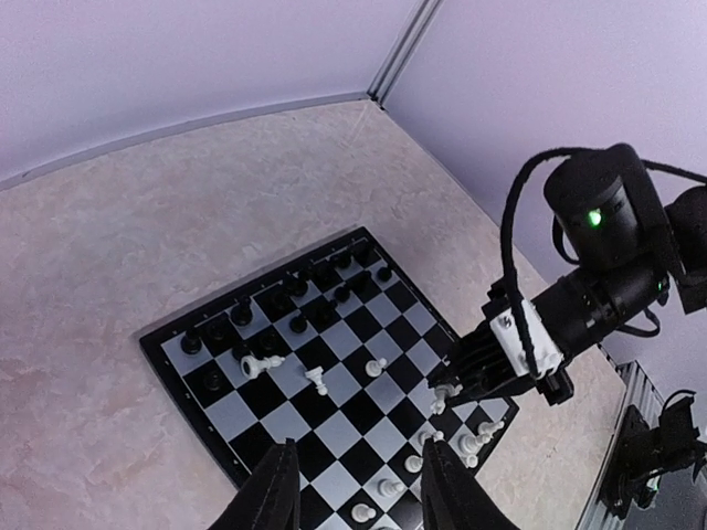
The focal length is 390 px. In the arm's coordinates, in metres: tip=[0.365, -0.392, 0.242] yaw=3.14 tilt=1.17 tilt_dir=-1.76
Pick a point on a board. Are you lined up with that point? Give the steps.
Board: at (357, 433)
Where the gripper would land if lowered straight down: (241, 500)
Error right in the image ~ 0.092 m
Error up in the image ~ 0.064 m
Image right, in the arm's axes = (cos(yaw), sin(yaw)) = (cos(3.14), sin(3.14)) = (-1.000, 0.002)
Image up, in the arm's axes = (-sin(yaw), cos(yaw)) = (-0.002, -1.000)
Move = error right * image right + error up * image up = 0.092 * (-1.000, 0.002) + 0.064 * (-0.002, -1.000) = (-0.092, -0.064) m
Target = tip + move = (0.365, -0.392) + (-0.092, -0.064) = (0.273, -0.456) m
Length of the move = sqrt((-0.092)**2 + (-0.064)**2) = 0.112 m
Lined up (within 0.02 m)? 0.112 >= 0.02, so no
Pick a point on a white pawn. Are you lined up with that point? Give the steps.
White pawn: at (254, 367)
Where the gripper would land if lowered straight down: (241, 500)
Error right in the image ~ -0.004 m
Error up in the image ~ 0.103 m
Image right, in the arm's axes = (cos(yaw), sin(yaw)) = (cos(3.14), sin(3.14)) = (-1.000, 0.002)
Image up, in the arm's axes = (-sin(yaw), cos(yaw)) = (-0.002, -1.000)
Move = error right * image right + error up * image up = -0.004 * (-1.000, 0.002) + 0.103 * (-0.002, -1.000) = (0.004, -0.103) m
Target = tip + move = (0.365, -0.392) + (0.004, -0.103) = (0.369, -0.495) m
Length of the move = sqrt(0.004**2 + (-0.103)**2) = 0.103 m
Lined up (within 0.02 m)? 0.103 >= 0.02, so no
